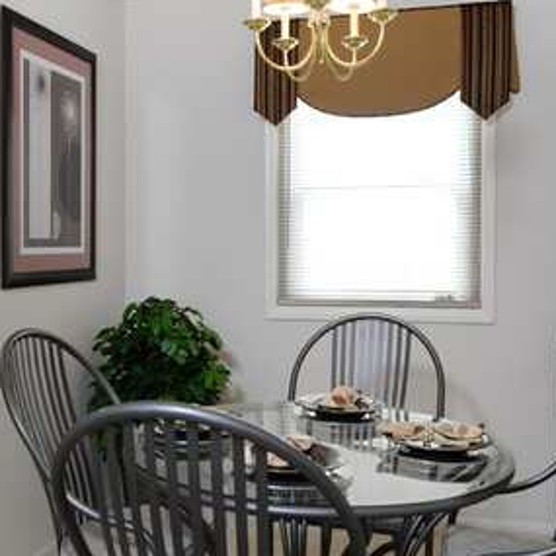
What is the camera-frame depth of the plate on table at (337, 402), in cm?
229.7
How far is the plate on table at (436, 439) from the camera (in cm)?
198.2
